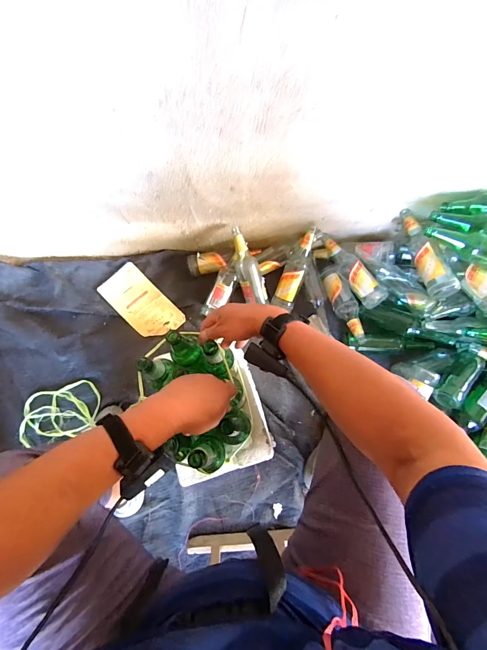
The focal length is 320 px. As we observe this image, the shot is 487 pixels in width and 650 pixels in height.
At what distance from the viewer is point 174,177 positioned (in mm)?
733

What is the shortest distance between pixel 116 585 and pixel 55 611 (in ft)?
0.224

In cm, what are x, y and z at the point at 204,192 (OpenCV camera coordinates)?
(-9.7, -32.9, 78.3)

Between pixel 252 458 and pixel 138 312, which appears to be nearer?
pixel 252 458

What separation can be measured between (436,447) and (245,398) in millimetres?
493

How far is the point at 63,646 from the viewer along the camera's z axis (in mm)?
339

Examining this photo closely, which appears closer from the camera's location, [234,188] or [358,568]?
[358,568]

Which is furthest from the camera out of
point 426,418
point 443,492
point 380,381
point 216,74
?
point 216,74

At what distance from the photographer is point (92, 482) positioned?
328mm

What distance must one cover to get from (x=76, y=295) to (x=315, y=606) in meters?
0.970

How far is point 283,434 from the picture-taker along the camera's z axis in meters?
0.847

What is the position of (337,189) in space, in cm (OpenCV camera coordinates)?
(24.3, -34.9, 81.7)

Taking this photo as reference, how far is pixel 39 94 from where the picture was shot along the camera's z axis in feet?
2.514

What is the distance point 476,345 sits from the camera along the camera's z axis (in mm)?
823

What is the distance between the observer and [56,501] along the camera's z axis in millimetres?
310

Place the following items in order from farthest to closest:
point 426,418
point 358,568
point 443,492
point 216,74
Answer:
point 216,74 > point 358,568 > point 426,418 > point 443,492

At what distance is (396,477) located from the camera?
32.0 centimetres

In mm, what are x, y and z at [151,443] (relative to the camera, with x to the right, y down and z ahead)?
(-104, 134, 358)

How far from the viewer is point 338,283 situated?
3.099 feet

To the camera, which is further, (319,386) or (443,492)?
(319,386)

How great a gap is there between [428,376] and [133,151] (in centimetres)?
87.3

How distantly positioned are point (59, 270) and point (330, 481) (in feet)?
3.227

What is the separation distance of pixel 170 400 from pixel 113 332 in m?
0.649
